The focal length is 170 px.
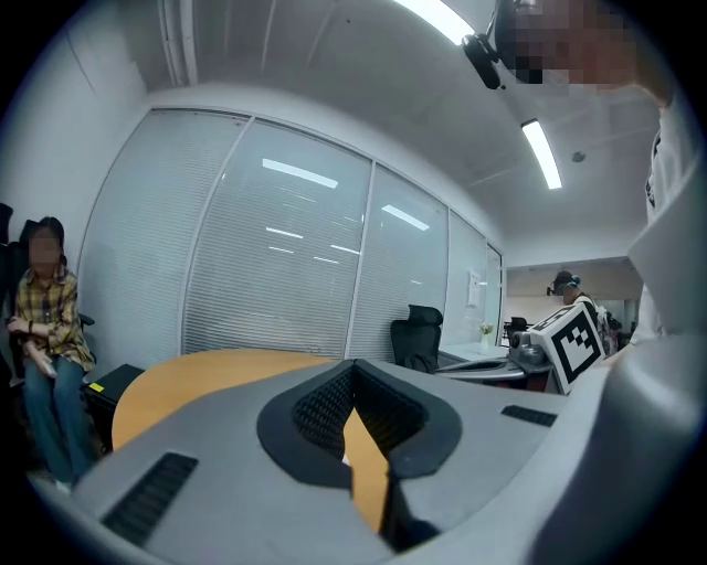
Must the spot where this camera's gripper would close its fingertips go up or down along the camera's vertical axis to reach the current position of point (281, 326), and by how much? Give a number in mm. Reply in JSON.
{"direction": "down", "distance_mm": 230}

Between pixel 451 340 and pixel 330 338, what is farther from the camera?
pixel 451 340

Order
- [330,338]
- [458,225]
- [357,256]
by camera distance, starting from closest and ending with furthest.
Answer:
1. [330,338]
2. [357,256]
3. [458,225]

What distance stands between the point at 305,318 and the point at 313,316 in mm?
52

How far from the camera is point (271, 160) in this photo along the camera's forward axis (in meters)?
0.952

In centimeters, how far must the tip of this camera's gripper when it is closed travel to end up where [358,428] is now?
49.2

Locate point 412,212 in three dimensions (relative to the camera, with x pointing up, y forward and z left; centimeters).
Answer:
(65.2, 148.7, -56.2)

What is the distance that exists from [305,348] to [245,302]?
1.533ft

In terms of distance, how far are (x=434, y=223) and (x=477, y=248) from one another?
105.3cm

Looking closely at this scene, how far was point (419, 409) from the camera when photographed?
6.1 centimetres

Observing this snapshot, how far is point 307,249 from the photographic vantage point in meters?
1.055

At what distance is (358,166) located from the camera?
4.142ft

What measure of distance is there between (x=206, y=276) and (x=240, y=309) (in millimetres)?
283

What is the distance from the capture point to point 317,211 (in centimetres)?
109.3

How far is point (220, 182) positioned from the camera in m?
0.807

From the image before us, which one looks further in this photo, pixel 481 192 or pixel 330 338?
pixel 481 192

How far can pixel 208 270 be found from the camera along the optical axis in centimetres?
78.6

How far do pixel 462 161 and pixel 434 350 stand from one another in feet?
9.390

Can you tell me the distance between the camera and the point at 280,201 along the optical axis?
0.984 m

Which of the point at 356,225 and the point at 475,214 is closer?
the point at 356,225

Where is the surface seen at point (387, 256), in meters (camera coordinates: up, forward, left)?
(0.191, 1.317, -0.267)

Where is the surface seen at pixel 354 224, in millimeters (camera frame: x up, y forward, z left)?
(419, 1213, -1)

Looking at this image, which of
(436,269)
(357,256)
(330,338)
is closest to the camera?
(330,338)

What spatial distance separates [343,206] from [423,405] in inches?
50.20

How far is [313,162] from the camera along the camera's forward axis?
1.089m

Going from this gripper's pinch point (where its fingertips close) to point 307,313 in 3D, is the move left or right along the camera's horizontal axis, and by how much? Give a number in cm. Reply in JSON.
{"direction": "left", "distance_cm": 30.5}

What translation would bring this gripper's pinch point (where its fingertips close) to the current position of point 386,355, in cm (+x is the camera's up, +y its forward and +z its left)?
(-55.9, 115.6, -25.1)
